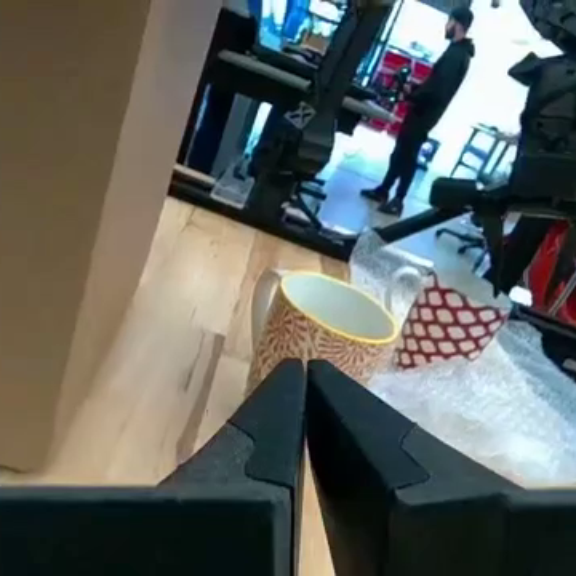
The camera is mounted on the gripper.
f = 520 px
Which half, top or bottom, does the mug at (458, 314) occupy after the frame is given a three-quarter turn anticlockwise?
bottom

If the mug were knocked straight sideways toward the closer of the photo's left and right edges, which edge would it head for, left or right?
right

